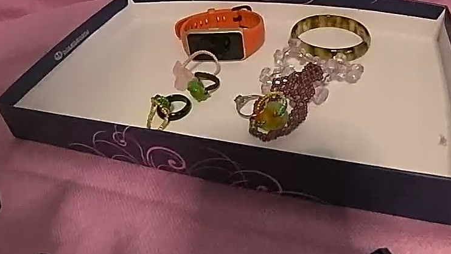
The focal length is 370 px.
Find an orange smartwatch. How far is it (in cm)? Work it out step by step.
Position in the image: (230, 35)
Edge pixels: (180, 38), (264, 30)
Span in the image = sqrt((264 - 180)**2 + (38 - 30)**2) = 84 px
Real span ~ 6.2 cm
Distance from the camera = focal length * real span / span in the image = 370 * 6.2 / 84 = 27.3 cm
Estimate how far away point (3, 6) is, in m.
0.502
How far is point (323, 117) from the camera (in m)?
0.211
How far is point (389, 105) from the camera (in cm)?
20.9
